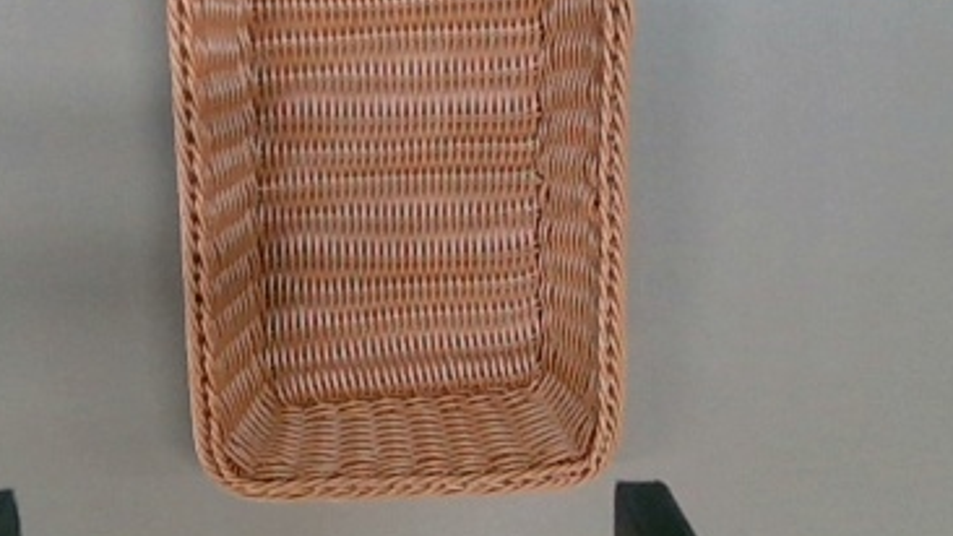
In the wrist view, the vertical jog that puts the tool tip in line with the basket at pixel column 399, row 61 is 0.054 m up.
Relative to my fingers, the basket at pixel column 399, row 61 is on my right.
